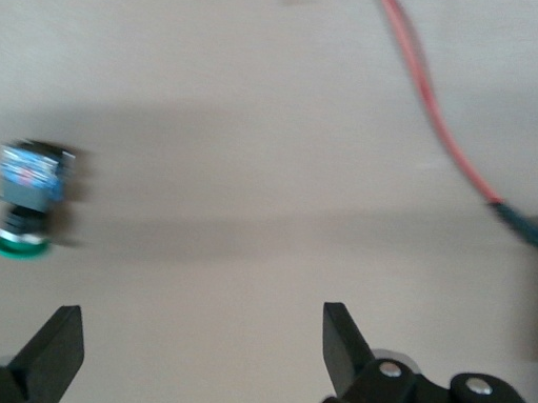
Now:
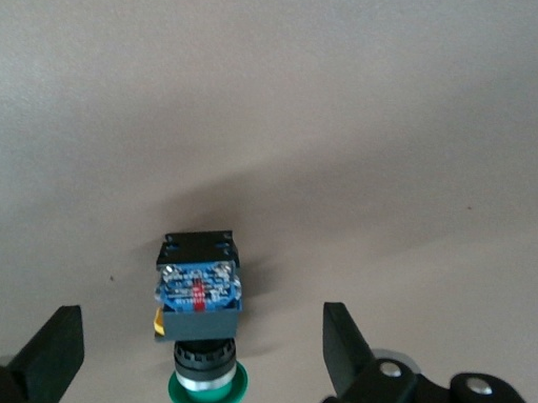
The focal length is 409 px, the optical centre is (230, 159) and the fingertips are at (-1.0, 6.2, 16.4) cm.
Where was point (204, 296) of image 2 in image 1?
[28, 176]
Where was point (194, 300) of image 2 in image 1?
[21, 176]
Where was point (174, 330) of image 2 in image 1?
[5, 193]
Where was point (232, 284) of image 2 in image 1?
[51, 177]
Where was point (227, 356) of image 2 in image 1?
[35, 224]
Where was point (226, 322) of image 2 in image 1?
[38, 198]
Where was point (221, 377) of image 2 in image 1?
[27, 235]
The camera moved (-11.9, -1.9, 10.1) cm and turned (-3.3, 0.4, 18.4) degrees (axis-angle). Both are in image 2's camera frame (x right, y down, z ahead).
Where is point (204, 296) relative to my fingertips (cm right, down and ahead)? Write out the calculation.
Same point in image 1: (28, 176)
Lens distortion: small
Corrected for the turn = (28, 176) rotated by (3.3, -0.4, -18.4) degrees = (37, 216)
Shift in x = 37 - 204 = -167 px
Pixels from centre = 37 - 230 = -193 px
Depth = (focal length × move right - pixels from centre × move ahead) / shift = (409 × (-11.9) - (-193) × 10.1) / (-167) = (-4867.1 - (-1949.3)) / (-167) = -2917.8 / (-167) = 17.5 cm
Right of the camera = (x - centre x) × depth / focal length = (204 - 230) × 17.5 / 409 = -1.1 cm
Down from the camera = (y - centre y) × depth / focal length = (296 - 159) × 17.5 / 409 = 5.9 cm
Offset = (right, down, depth) - fingertips = (-1.1, 5.9, 17.5) - (-1.0, 6.2, 16.4) = (-0.1, -0.3, 1.1) cm
If I closed now, would that point be between the fingertips? maybe
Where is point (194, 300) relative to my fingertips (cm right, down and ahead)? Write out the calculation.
Same point in image 1: (21, 176)
Lens distortion: small
Corrected for the turn = (21, 176) rotated by (3.3, -0.4, -18.4) degrees = (31, 218)
Shift in x = 31 - 194 = -163 px
Pixels from centre = 31 - 230 = -199 px
Depth = (focal length × move right - pixels from centre × move ahead) / shift = (409 × (-11.9) - (-199) × 10.1) / (-163) = (-4867.1 - (-2009.9)) / (-163) = -2857.2 / (-163) = 17.5 cm
Right of the camera = (x - centre x) × depth / focal length = (194 - 230) × 17.5 / 409 = -1.5 cm
Down from the camera = (y - centre y) × depth / focal length = (300 - 159) × 17.5 / 409 = 6.0 cm
Offset = (right, down, depth) - fingertips = (-1.5, 6.0, 17.5) - (-1.0, 6.2, 16.4) = (-0.5, -0.2, 1.1) cm
If I closed now, would that point be between the fingertips? maybe
